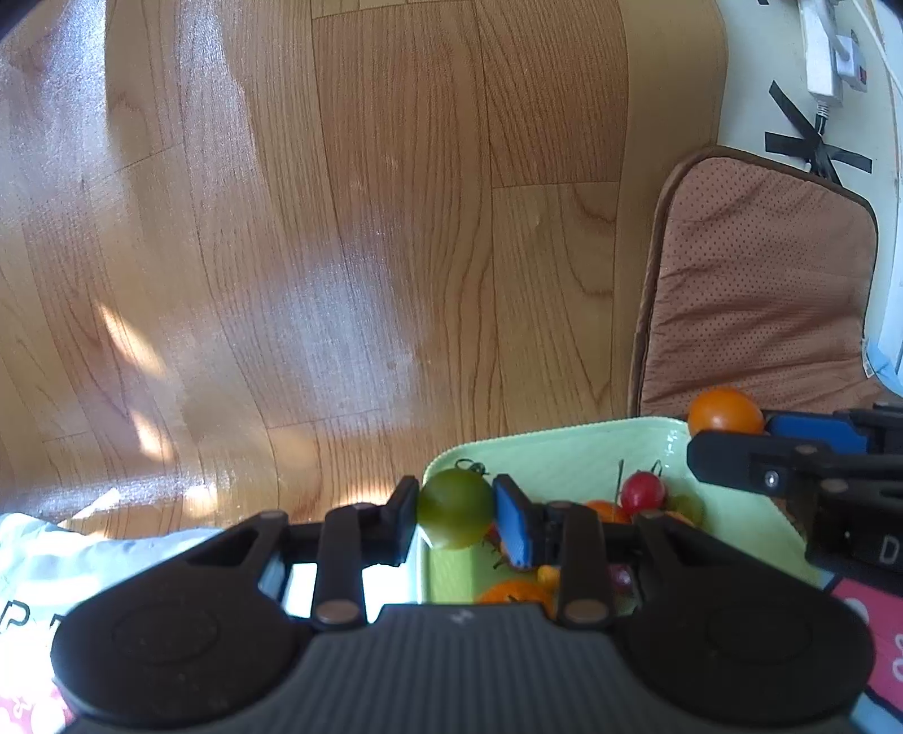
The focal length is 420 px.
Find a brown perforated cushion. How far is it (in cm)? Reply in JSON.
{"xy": [763, 253], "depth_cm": 26.1}
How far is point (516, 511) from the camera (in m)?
0.12
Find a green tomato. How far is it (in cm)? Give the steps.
Pixel: (456, 506)
Endpoints: (456, 468), (456, 548)
Size in pixels = 548 - 468 = 80 px
Physical size ≈ 2.8 cm
Depth = focal length * physical size / size in pixels = 420 * 2.8 / 80 = 14.7 cm
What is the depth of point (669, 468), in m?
0.24
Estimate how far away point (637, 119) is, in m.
0.21
